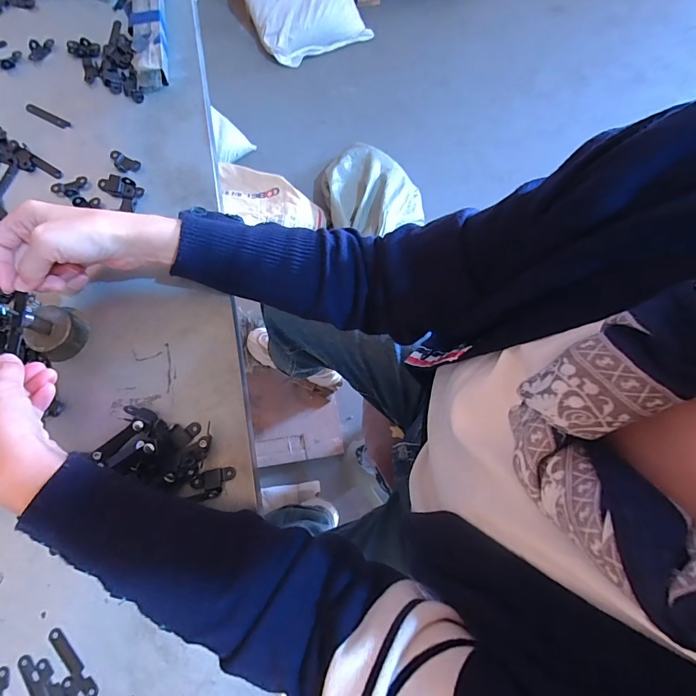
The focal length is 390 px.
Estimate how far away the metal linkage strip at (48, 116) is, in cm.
40.4
